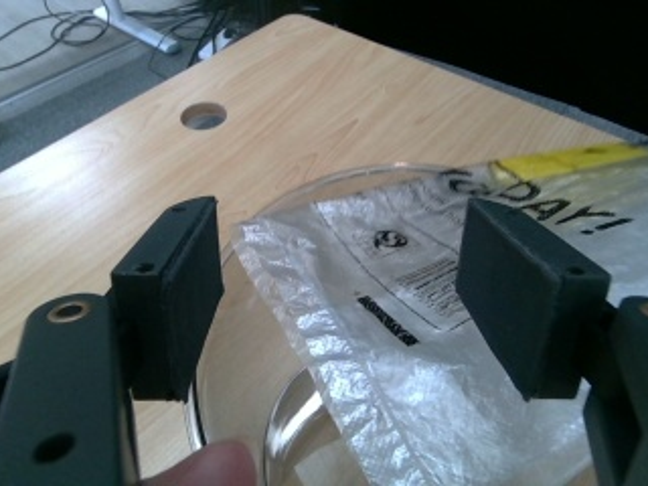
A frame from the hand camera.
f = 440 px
Please tell me whether the surface at (211, 57) or the surface at (163, 132) is farther from the camera.

The surface at (211, 57)

What is the distance between the surface at (3, 63) and the surface at (132, 175), measured point to point, in centimetres? A rough figure will do. Say it as you would aloud.

One hundred sixty-nine centimetres

How far off is the surface at (3, 63) from whoever took this picture, in centimetres? A rough figure will do. Say it as you would aloud.

One hundred sixty-one centimetres

Report the depth difference of the surface at (254, 84) with respect to the surface at (359, 165). I need it in centimetres. A rough figure will do. Say it as you would aloud.

Eight centimetres

Find the distance between the surface at (563, 345) and the camera. I need it in centimetres. A rough figure will do. Say it as you would aloud.

Eight centimetres

What depth would a depth sensor at the camera report for the surface at (132, 175), in centimetres? A rough figure will do. Say it as you would aloud.

Forty-one centimetres

